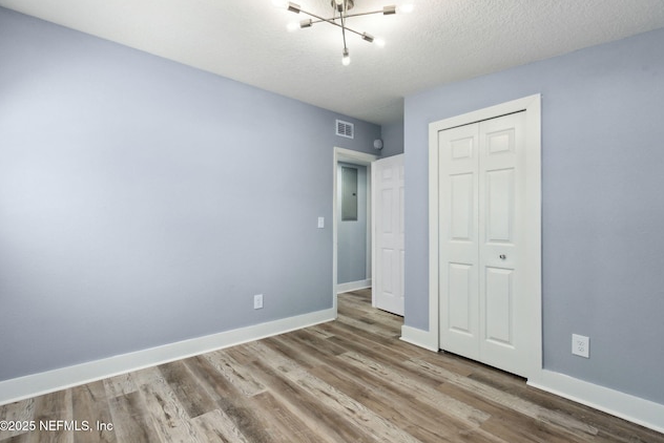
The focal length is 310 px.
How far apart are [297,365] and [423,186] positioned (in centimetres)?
206

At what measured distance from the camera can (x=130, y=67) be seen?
2500 millimetres

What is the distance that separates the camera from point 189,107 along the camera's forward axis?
2809mm

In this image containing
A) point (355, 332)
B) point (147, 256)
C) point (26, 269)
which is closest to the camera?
point (26, 269)

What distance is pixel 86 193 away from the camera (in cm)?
232

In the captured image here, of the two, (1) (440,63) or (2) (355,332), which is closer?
(1) (440,63)

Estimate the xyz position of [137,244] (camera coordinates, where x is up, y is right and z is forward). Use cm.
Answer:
(-18, -158, 253)

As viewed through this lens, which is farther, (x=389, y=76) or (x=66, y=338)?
(x=389, y=76)

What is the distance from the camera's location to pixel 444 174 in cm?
299

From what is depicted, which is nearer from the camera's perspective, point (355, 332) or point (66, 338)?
point (66, 338)

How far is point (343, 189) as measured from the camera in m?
5.39

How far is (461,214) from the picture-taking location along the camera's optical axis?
2865 mm

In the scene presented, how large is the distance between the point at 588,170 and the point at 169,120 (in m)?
3.30

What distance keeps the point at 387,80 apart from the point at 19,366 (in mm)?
3591

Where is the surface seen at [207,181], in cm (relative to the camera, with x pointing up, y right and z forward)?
(38, -116, 290)

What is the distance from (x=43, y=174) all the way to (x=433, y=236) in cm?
316

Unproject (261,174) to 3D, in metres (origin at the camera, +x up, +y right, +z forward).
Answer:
(0.49, -0.74, 3.27)

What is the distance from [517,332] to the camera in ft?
8.22

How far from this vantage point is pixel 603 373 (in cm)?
212

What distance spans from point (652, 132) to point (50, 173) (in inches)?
159

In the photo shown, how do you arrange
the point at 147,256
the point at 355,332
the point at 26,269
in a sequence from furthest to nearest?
the point at 355,332 → the point at 147,256 → the point at 26,269

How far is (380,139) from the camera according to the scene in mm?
4476

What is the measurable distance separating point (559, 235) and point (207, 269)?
293cm
